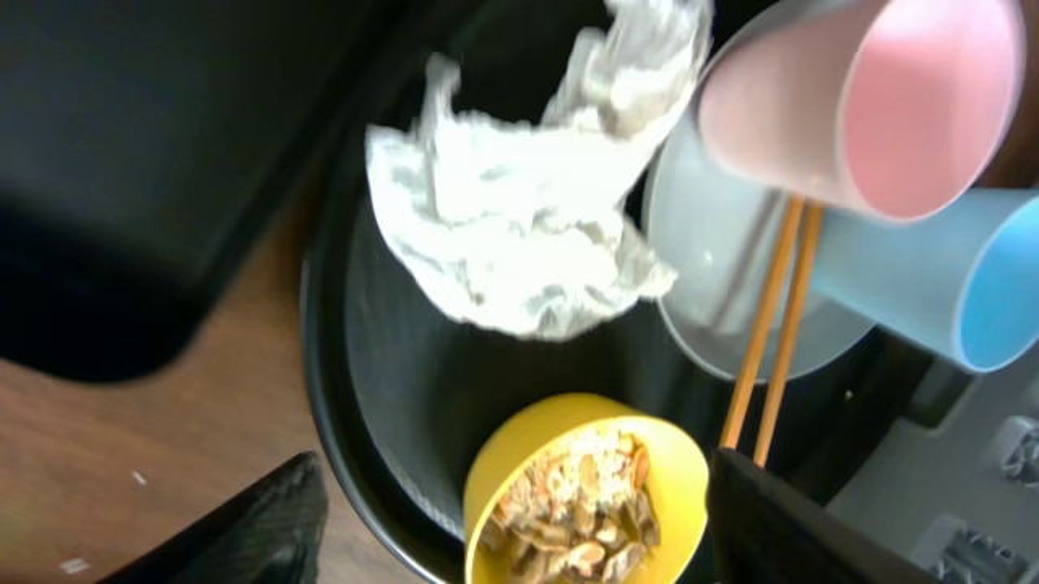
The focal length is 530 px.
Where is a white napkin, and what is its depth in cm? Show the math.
Position in the image: (517, 244)
Opposite edges: (367, 135), (640, 172)
Size in the image = √((640 − 367)² + (172 − 135)²) = 275 px
Actual size ≈ 10.3 cm
Depth = focal length × actual size / size in the image = 530 × 10.3 / 275 = 19.9 cm
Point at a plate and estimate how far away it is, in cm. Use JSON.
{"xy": [711, 211], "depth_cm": 25.6}
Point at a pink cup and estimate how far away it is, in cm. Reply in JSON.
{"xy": [879, 146], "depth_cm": 19.3}
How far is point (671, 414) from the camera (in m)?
0.291
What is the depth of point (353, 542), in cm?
24.7
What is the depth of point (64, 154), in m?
0.166
